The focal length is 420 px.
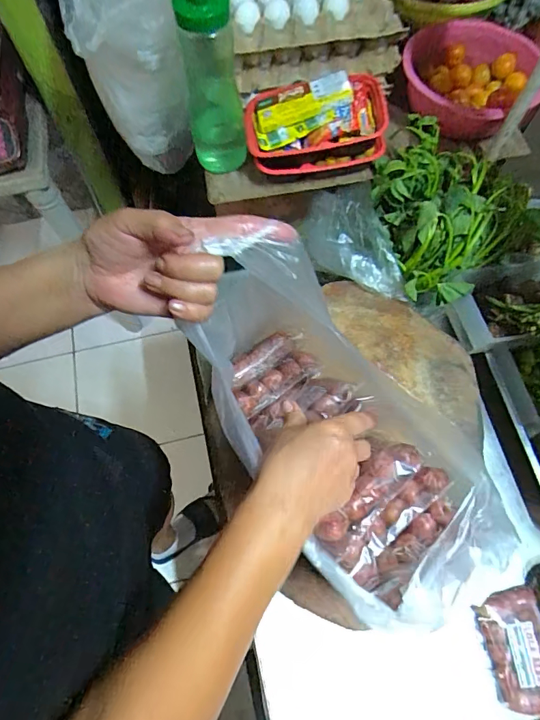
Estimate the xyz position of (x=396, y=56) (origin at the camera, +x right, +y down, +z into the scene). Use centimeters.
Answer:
(20.1, -48.5, 67.3)

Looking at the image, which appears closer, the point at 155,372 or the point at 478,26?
the point at 478,26

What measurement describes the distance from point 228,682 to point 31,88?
1.098 m

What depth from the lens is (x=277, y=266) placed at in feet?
1.081

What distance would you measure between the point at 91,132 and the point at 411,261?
0.793m

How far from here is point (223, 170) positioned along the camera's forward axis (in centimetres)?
71.1

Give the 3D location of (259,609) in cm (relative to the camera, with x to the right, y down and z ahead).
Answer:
(-0.7, 18.0, 30.7)

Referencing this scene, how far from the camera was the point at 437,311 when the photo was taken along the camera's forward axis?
28.19 inches

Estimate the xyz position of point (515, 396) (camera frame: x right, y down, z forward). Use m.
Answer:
(0.400, 0.059, 0.694)

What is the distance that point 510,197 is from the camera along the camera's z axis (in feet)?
2.107

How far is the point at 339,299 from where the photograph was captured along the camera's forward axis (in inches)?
26.28

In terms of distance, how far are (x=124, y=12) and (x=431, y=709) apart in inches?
41.33

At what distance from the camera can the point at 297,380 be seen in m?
0.536

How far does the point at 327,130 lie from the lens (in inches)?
25.01

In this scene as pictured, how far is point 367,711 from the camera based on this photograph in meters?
0.593

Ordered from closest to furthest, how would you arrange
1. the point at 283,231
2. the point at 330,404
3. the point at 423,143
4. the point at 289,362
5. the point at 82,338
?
the point at 283,231, the point at 330,404, the point at 289,362, the point at 423,143, the point at 82,338

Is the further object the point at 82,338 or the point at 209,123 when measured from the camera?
the point at 82,338

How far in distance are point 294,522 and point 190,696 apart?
12.7 cm

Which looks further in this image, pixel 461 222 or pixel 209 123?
pixel 209 123

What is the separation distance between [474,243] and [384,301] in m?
0.151

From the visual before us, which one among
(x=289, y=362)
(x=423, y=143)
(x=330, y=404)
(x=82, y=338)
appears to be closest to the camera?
(x=330, y=404)

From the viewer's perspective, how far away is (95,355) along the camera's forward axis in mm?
1440

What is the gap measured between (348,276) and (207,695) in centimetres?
55.6
